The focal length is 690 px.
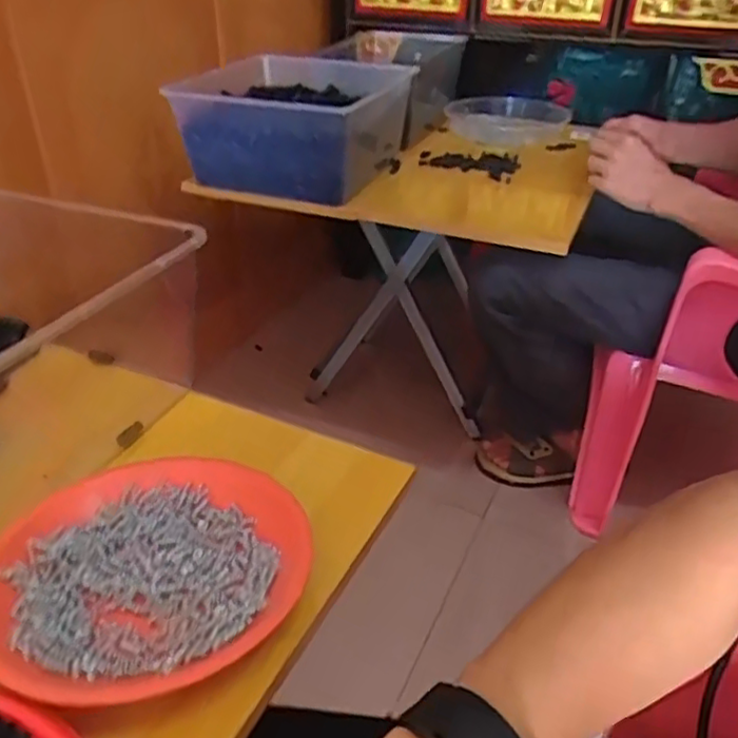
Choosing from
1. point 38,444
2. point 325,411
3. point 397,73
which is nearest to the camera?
point 38,444

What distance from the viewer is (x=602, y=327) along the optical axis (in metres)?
0.99

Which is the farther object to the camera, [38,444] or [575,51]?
[575,51]

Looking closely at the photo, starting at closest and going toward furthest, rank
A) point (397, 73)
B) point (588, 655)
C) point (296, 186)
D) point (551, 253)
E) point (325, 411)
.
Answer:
point (588, 655) < point (551, 253) < point (296, 186) < point (397, 73) < point (325, 411)

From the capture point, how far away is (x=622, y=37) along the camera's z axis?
1.45 metres

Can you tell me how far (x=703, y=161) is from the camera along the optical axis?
117.3 centimetres

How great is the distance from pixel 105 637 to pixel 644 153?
917mm

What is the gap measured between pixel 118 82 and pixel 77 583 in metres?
1.00

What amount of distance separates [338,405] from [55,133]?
28.18 inches

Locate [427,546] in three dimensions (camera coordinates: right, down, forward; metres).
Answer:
(0.097, 0.296, 1.156)

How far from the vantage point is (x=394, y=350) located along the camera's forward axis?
1.36 m

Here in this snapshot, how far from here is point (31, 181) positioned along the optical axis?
1.01 m

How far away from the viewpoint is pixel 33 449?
54.9cm

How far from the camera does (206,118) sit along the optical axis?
3.270 ft

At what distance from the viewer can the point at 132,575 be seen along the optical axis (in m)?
0.43

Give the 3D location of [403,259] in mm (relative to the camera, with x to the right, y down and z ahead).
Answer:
(59, -187, 1190)

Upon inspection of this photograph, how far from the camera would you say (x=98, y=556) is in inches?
17.56

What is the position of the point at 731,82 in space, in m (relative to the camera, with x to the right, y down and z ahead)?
(0.751, -0.593, 1.440)

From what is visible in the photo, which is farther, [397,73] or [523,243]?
[397,73]

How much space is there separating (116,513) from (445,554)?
76.7cm

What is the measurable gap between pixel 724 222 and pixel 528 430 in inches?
18.74

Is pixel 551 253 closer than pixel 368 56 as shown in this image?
Yes

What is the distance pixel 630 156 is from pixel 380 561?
722mm
